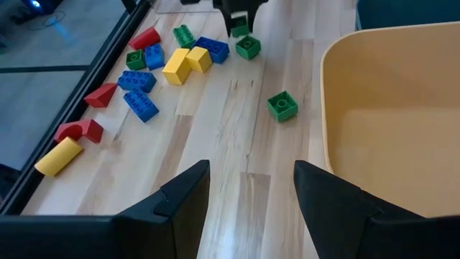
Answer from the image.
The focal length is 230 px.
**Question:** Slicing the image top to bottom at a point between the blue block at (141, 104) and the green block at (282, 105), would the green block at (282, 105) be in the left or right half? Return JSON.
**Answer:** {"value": "right"}

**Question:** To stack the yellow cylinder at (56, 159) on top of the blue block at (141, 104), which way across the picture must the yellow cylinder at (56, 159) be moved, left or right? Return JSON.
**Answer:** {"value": "right"}

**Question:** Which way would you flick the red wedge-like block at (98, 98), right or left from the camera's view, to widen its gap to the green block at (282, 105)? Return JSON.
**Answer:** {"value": "left"}

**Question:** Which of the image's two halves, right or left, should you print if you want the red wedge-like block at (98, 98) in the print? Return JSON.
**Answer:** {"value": "left"}

